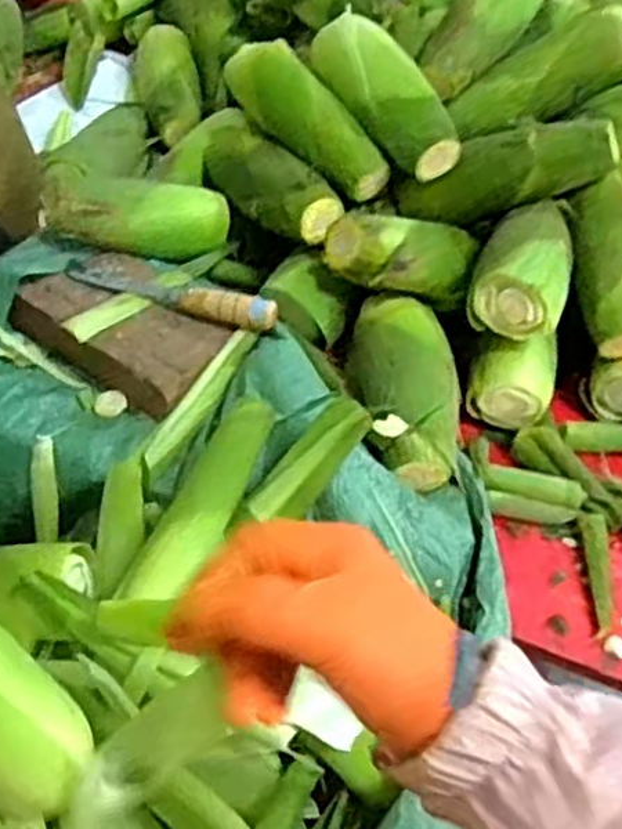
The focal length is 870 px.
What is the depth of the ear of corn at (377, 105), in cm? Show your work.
Edge pixels: (327, 24), (452, 169)
True size ≈ 18.1 cm
Apparent size = √((452 − 327)² + (169 − 24)²) = 191 px
Distance from the camera = focal length × true size / apparent size = 870 × 18.1 / 191 = 82.4 cm
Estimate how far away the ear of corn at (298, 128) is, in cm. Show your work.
Edge pixels: (239, 48), (375, 197)
True size ≈ 19.5 cm
Apparent size = √((375 − 239)² + (197 − 48)²) = 202 px
Distance from the camera = focal length × true size / apparent size = 870 × 19.5 / 202 = 84.0 cm
